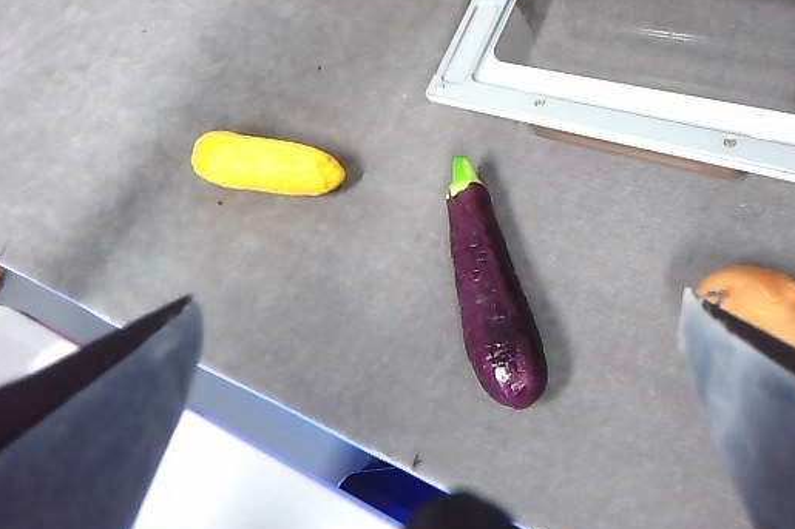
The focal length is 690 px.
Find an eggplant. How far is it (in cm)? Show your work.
Position in the image: (493, 292)
Endpoints: (449, 184), (524, 407)
Size in pixels = √((524 − 449)² + (407 − 184)²) = 235 px
Actual size ≈ 15.8 cm
Distance = focal length × actual size / size in pixels = 690 × 15.8 / 235 = 46.4 cm
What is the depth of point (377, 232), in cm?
51.2
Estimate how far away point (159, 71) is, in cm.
65.5
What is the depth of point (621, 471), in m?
0.397
